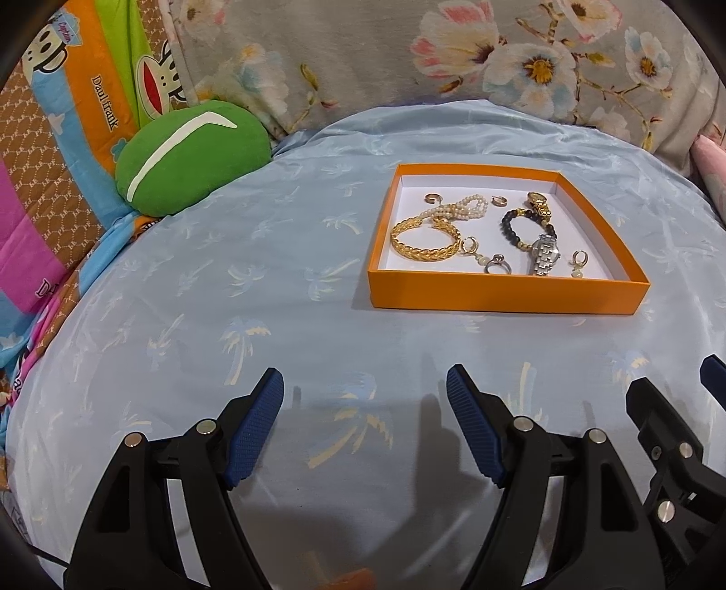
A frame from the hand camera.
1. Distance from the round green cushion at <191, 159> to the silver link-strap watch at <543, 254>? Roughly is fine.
around 58 cm
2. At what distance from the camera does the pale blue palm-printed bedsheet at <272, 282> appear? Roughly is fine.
around 23 cm
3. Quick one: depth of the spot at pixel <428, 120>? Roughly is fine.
around 43 cm
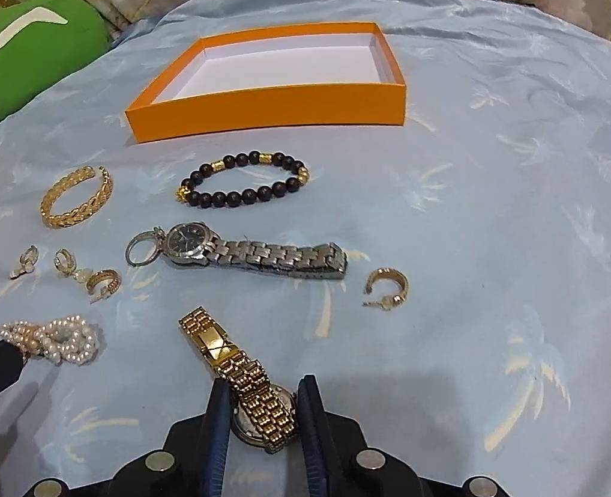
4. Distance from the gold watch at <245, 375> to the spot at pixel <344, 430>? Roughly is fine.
around 5 cm
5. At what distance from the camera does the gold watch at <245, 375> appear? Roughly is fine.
around 12 cm
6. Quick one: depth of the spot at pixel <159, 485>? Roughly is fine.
around 6 cm
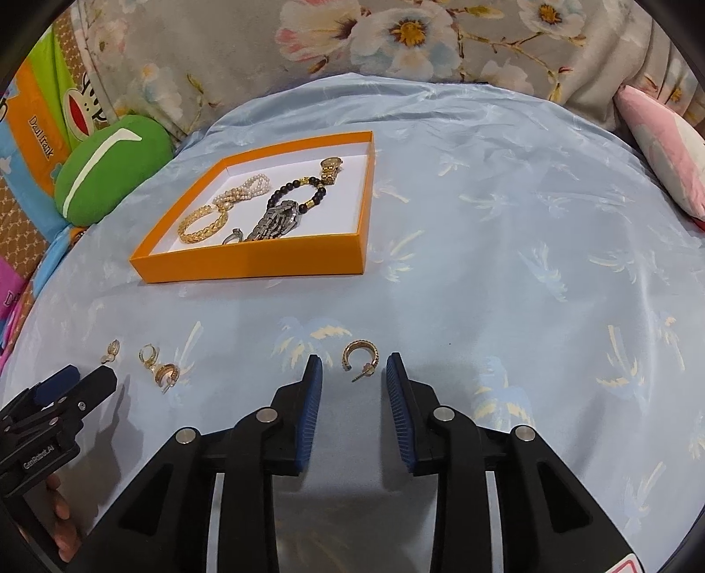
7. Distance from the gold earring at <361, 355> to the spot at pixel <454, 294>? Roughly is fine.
around 6 cm
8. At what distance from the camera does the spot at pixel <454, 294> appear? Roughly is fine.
around 15 cm
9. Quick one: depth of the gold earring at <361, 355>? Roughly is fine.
around 13 cm
